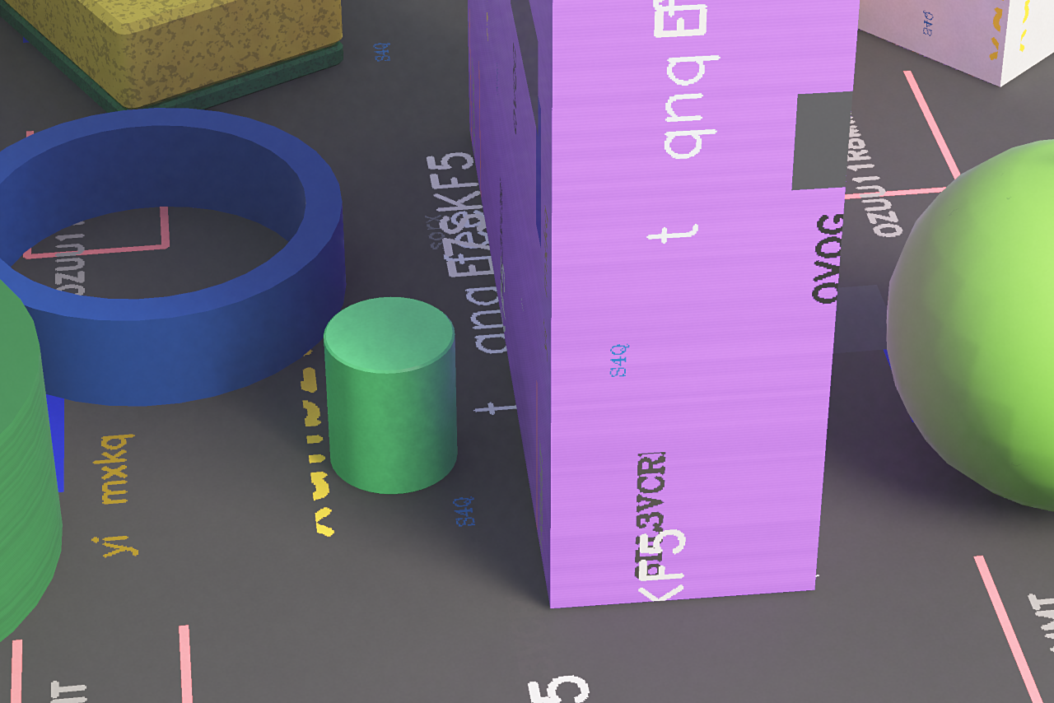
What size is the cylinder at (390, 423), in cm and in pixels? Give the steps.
Real span ≈ 4.3 cm
Edges: (388, 297), (392, 494)
Span in pixels = √((392 − 388)² + (494 − 297)²) = 197 px
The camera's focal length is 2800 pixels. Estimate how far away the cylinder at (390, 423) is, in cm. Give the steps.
Depth = focal length × real span ÷ span in pixels = 2800 × 4.3 ÷ 197 = 61.1 cm
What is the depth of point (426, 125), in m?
0.743
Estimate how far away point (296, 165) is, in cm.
68.1
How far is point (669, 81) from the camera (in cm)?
51.2
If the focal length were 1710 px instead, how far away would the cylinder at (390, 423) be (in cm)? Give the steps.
Depth = focal length × real span ÷ span in pixels = 1710 × 4.3 ÷ 197 = 37.3 cm
